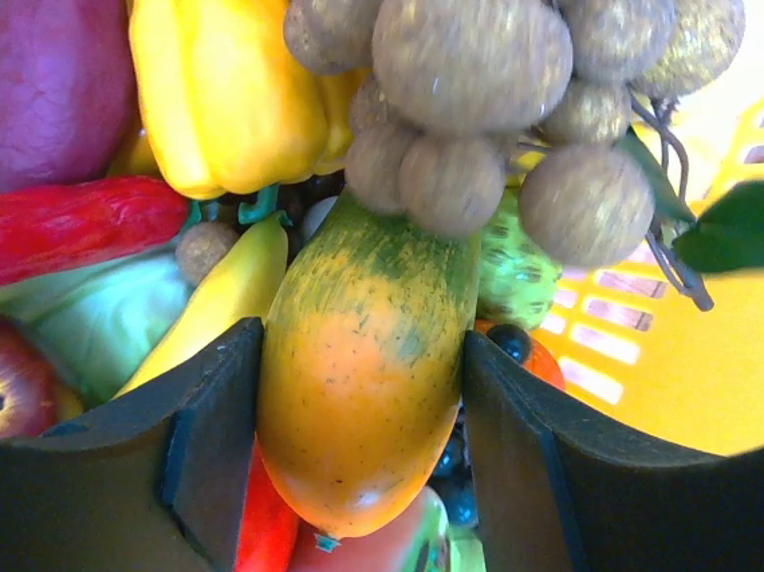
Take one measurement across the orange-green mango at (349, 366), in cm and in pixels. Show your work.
Real size ≈ 5.0 cm
Endpoints: (264, 339), (458, 402)
Size in pixels = √((458 − 264)² + (402 − 339)²) = 204 px
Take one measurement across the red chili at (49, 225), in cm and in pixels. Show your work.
Real size ≈ 2.7 cm
Endpoints: (40, 188), (61, 270)
Size in pixels = √((61 − 40)² + (270 − 188)²) = 85 px
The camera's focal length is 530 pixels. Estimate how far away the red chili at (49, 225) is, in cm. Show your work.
Distance = focal length × real size / size in pixels = 530 × 2.7 / 85 = 16.8 cm
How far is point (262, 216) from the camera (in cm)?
19.7
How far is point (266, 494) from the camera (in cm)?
15.6
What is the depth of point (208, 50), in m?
0.153
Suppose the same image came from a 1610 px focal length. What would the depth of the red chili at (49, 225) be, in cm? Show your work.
Distance = focal length × real size / size in pixels = 1610 × 2.7 / 85 = 51.1 cm
